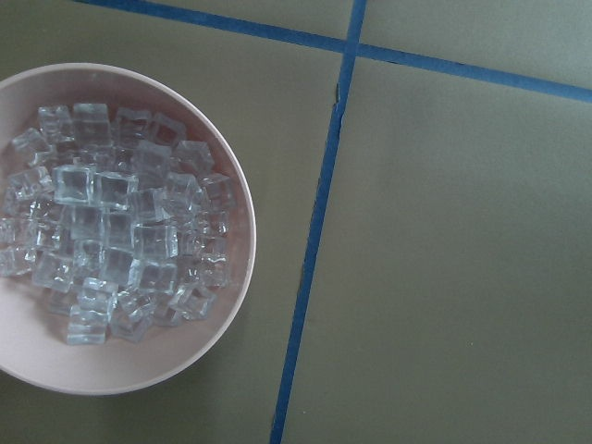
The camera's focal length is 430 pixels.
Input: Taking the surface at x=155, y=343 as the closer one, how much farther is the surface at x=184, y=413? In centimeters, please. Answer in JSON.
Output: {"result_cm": 6.1}
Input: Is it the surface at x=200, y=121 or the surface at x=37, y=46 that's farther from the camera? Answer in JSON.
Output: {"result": "surface at x=37, y=46"}
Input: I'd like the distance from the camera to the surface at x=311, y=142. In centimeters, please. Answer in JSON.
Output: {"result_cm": 34.9}
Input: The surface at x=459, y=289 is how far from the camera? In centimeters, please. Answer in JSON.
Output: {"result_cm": 36.7}
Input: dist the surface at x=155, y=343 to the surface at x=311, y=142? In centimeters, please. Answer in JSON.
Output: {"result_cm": 19.4}
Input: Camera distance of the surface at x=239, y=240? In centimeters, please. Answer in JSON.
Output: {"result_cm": 29.6}
